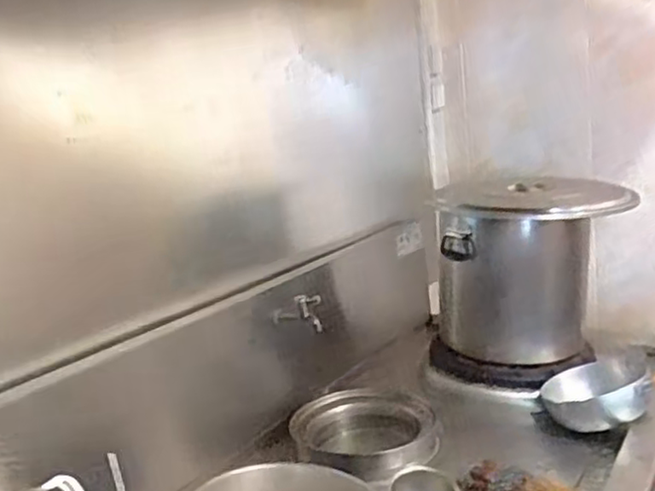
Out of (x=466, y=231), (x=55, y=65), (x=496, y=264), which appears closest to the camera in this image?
(x=55, y=65)

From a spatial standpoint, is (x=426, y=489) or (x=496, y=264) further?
(x=496, y=264)

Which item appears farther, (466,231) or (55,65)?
(466,231)

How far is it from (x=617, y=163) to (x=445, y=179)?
53.9 centimetres

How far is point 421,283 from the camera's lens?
2.176 metres

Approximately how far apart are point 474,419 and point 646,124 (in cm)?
113.3

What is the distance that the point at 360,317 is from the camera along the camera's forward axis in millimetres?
2001

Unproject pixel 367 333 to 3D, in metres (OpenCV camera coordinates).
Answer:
(0.117, 0.261, 2.027)

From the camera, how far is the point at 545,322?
5.884 feet

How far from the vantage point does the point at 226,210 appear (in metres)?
1.967

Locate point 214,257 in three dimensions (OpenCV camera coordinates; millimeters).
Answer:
(-340, 35, 2052)

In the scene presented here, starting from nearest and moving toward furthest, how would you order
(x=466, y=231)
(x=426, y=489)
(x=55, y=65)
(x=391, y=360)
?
(x=426, y=489) < (x=55, y=65) < (x=466, y=231) < (x=391, y=360)

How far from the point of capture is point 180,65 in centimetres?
154.5

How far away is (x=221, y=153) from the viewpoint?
5.922 feet

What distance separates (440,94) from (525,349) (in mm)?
914

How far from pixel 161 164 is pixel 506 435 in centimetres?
106.5

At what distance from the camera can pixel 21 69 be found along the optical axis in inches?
54.31

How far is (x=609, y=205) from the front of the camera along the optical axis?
56.96 inches

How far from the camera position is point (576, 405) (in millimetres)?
1430

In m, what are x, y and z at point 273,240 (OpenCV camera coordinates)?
(-0.173, -0.015, 2.188)

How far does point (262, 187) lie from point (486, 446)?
0.957 metres

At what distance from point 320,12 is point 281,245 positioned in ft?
2.444

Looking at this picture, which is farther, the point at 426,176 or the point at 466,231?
the point at 426,176
